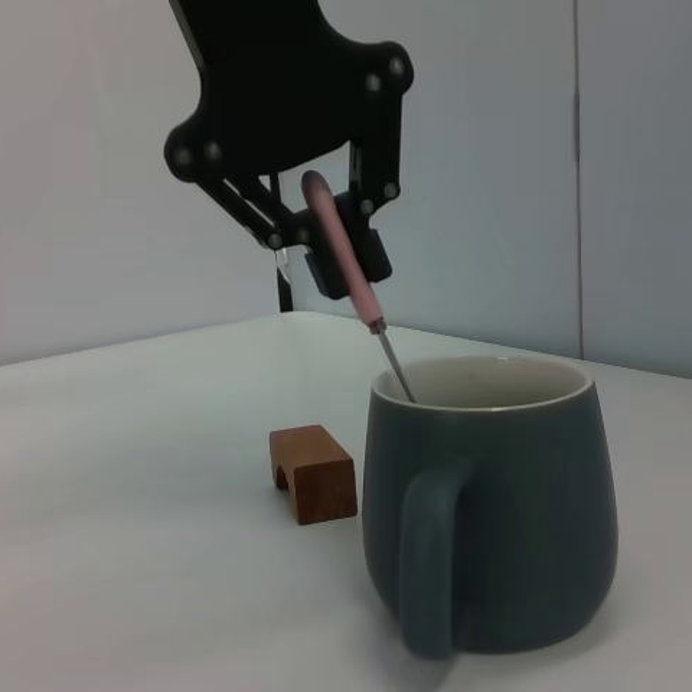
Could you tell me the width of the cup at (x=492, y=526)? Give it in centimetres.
Close to 8.7 cm.
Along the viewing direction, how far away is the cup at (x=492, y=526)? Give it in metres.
0.275 m.
